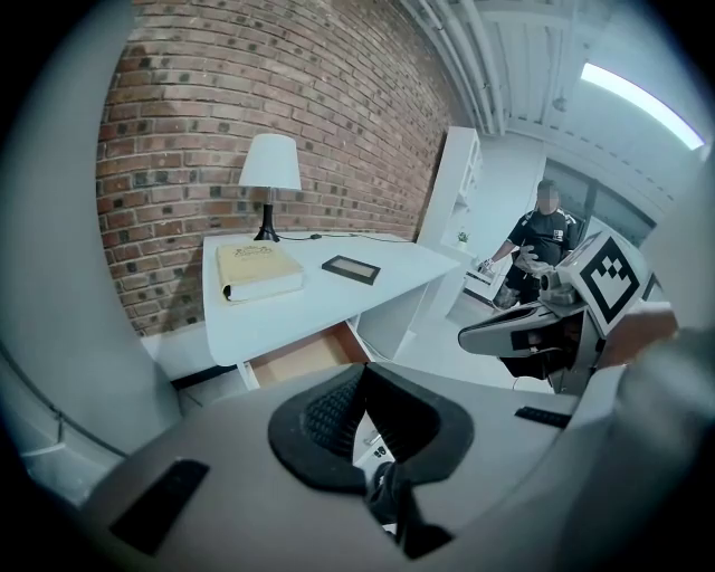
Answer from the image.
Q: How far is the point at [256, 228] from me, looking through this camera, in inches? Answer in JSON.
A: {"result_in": 25.0}
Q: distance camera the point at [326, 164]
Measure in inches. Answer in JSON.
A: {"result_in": 28.4}
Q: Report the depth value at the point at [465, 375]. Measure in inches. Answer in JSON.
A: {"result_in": 43.6}
